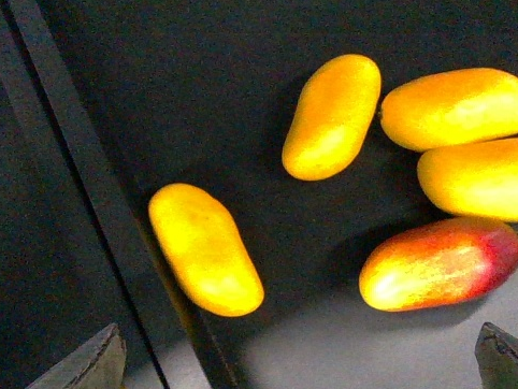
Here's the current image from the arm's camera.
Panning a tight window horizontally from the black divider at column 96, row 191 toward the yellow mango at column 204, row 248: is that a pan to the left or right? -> right
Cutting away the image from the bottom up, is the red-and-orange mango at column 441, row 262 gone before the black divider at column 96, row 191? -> yes
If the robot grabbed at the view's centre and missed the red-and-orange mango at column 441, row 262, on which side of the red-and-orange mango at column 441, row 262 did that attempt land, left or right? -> left
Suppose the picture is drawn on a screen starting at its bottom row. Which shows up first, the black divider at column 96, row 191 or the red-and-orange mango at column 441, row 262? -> the red-and-orange mango
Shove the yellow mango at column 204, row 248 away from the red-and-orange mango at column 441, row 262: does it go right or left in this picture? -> left
